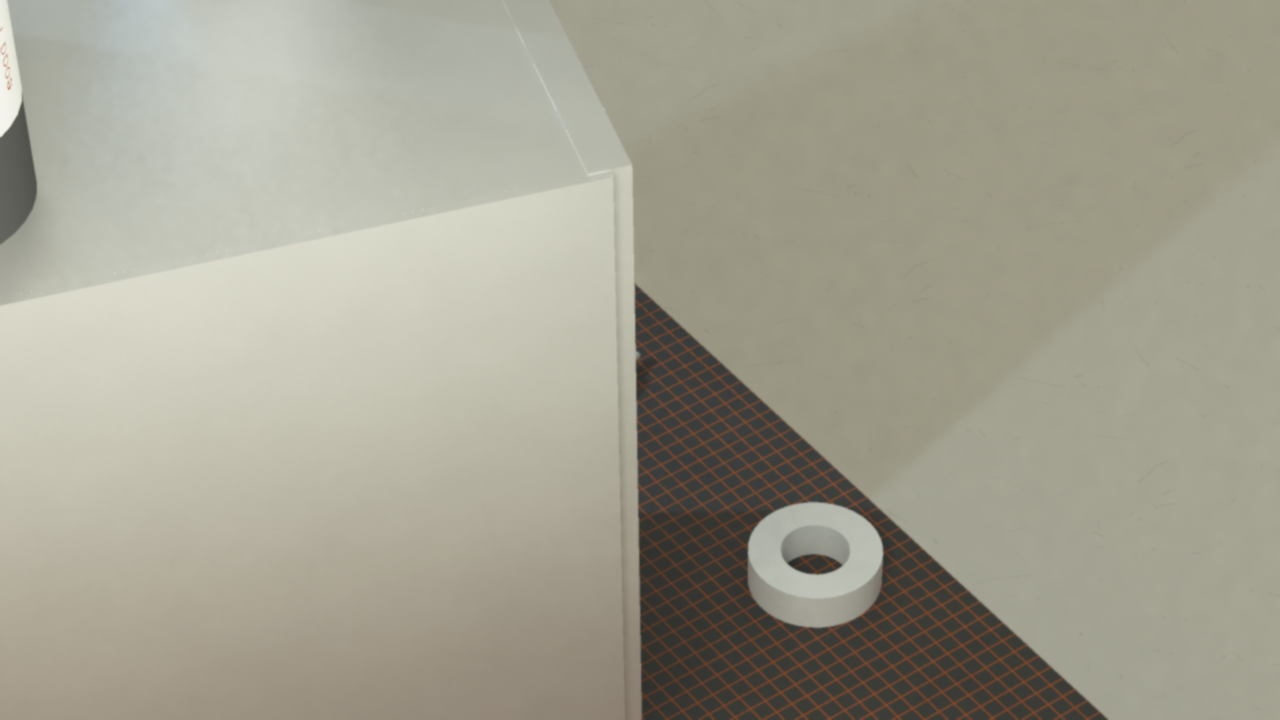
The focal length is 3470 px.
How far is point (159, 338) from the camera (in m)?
1.15
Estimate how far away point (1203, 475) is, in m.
3.01
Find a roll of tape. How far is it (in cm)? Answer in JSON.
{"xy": [809, 590], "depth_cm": 157.3}
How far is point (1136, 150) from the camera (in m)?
3.34
